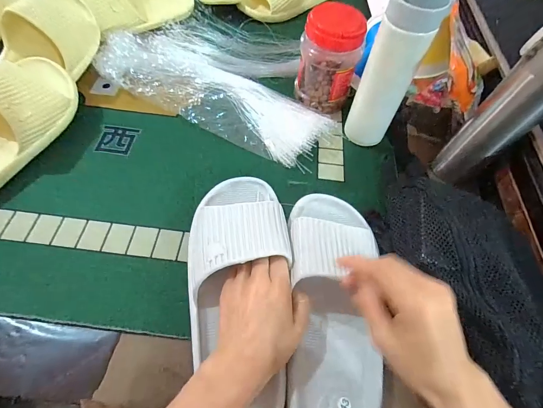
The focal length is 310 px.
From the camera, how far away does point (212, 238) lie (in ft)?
1.102

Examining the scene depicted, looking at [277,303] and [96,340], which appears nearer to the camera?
[277,303]

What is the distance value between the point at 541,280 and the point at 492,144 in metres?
0.177

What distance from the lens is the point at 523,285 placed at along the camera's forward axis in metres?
0.353

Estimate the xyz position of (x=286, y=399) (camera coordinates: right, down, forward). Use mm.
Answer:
(15, 194, 306)

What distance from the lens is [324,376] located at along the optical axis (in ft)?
1.027

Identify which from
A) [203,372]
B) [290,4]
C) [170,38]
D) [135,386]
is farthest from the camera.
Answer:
[290,4]

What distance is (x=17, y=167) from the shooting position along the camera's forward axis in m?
0.413

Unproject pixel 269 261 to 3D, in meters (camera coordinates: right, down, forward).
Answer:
(-0.002, 0.058, 0.315)

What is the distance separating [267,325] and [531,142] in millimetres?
401

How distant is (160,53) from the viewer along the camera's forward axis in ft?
1.771

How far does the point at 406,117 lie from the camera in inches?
20.87

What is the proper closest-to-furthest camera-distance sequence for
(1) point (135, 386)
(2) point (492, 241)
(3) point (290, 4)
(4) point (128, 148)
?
1. (1) point (135, 386)
2. (2) point (492, 241)
3. (4) point (128, 148)
4. (3) point (290, 4)

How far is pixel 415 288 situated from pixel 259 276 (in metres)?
0.139

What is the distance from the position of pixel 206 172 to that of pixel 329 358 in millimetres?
289

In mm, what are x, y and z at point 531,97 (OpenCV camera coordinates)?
(289, -118, 343)

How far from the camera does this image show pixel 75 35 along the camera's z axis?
19.19 inches

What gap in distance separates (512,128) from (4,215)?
2.143 ft

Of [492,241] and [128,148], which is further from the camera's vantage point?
[128,148]

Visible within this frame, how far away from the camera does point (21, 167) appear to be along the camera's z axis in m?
0.417

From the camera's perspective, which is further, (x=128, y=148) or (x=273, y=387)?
(x=128, y=148)

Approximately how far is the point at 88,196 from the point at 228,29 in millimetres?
444

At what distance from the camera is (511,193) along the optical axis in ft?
1.346
